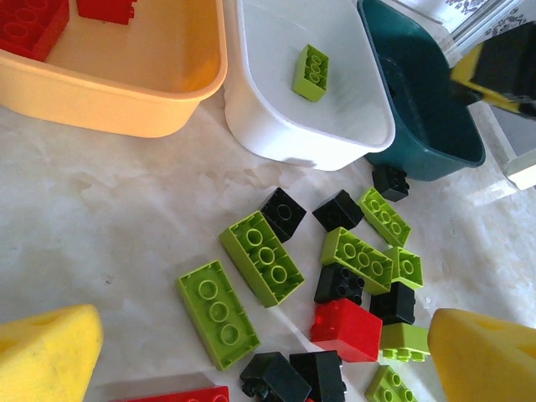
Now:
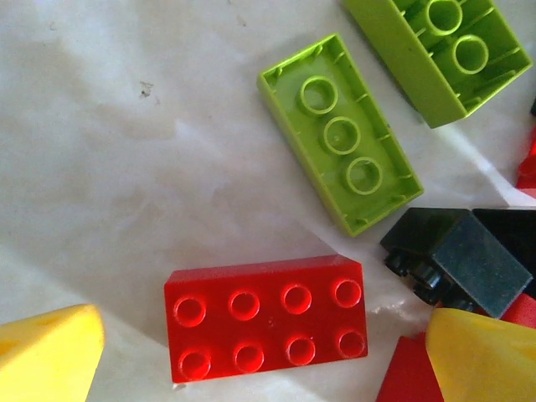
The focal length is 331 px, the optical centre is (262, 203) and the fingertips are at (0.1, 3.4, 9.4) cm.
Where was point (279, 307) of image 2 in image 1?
out of view
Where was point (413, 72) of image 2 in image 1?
[254, 280]
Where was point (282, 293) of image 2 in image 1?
out of view
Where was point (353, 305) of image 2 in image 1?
out of view
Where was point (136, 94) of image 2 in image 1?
[103, 282]
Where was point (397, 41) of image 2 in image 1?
[246, 265]
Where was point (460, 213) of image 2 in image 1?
[276, 354]
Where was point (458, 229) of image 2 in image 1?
[275, 363]
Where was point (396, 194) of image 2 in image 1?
[247, 345]
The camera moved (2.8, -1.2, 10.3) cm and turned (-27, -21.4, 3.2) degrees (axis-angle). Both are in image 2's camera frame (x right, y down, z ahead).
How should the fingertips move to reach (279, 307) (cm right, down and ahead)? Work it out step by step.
Same point in image 1: out of view, so can't triangulate
Depth ≈ 10.1 cm
Right of the camera = (x − centre x) × depth ÷ focal length = (279 − 262) × 10.1 ÷ 331 = 0.5 cm
Down from the camera = (y − centre y) × depth ÷ focal length = (307 − 203) × 10.1 ÷ 331 = 3.2 cm
From the fingertips = (right, down, depth) − fingertips = (0.5, 3.2, 10.1) − (0.1, 3.4, 9.4) = (0.4, -0.2, 0.7) cm
If I closed now, would that point be between the fingertips? maybe
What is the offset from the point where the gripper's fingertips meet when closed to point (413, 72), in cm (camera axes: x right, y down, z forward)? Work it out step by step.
Same point in image 1: (254, 280)
Lens distortion: small
With the camera's turn undone = (254, 280) rotated by (27, 21.4, -3.2) degrees = (385, 116)
Disparity in y = 116 − 72 = 44 px
Pixels from centre = 116 − 203 = -87 px
Depth = (focal length × move down − pixels from centre × move ahead) ÷ disparity = (331 × (-1.2) − (-87) × 10.3) ÷ 44 = (-397.2 − (-896.1)) ÷ 44 = 498.9 ÷ 44 = 11.3 cm
Right of the camera = (x − centre x) × depth ÷ focal length = (413 − 262) × 11.3 ÷ 331 = 5.2 cm
Down from the camera = (y − centre y) × depth ÷ focal length = (72 − 203) × 11.3 ÷ 331 = -4.5 cm
From the fingertips = (right, down, depth) − fingertips = (5.2, -4.5, 11.3) − (0.1, 3.4, 9.4) = (5.1, -7.9, 1.9) cm
If I closed now, would that point be between the fingertips? no
